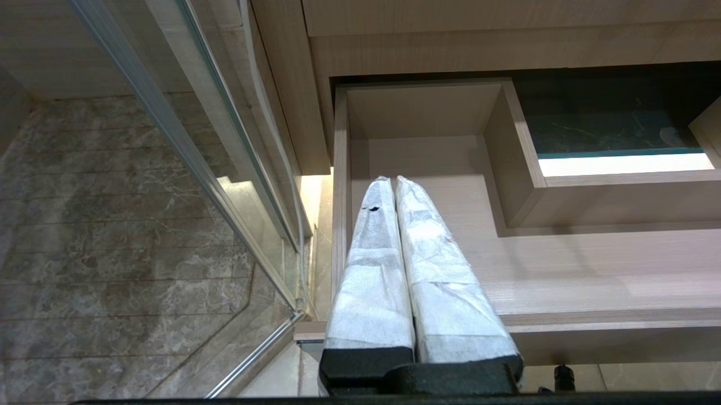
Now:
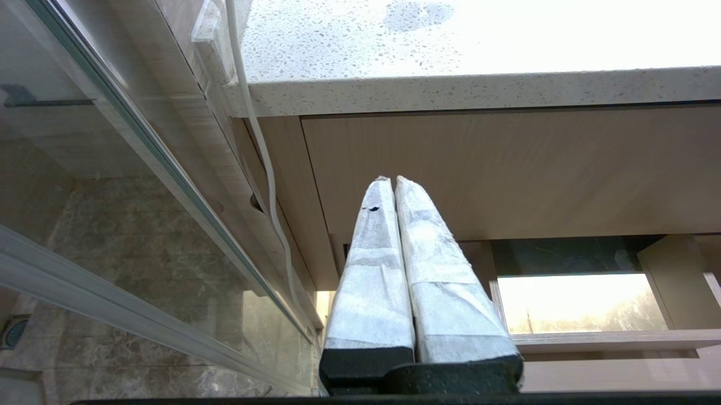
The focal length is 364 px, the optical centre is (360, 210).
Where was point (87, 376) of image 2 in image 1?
[33, 293]
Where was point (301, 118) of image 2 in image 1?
out of view
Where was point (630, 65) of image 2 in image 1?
out of view
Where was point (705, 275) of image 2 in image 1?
out of view
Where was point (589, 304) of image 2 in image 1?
hidden
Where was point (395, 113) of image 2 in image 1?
out of view
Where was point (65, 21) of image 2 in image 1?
out of view
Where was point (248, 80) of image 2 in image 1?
out of view
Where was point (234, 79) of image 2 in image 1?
out of view
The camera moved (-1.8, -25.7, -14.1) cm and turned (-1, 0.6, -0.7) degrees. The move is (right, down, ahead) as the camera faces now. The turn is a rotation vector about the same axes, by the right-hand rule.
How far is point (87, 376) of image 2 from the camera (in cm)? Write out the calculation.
In image 1: (33, 293)
Lens distortion: small
Corrected for the turn = (33, 293) rotated by (1, -0.6, 0.7) degrees = (26, 283)
Disparity in y = 283 - 376 = -93 px
Pixels from centre = 283 - 210 = 73 px
Depth = (focal length · move down - pixels from centre · move ahead) / disparity = (364 · (-25.7) - 73 · (-14.1)) / (-93) = (-9354.8 - (-1029.3)) / (-93) = -8325.5 / (-93) = 89.5 cm
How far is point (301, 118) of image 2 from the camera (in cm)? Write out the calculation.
In image 1: out of view, so can't triangulate
Estimated depth ≈ 37.2 cm
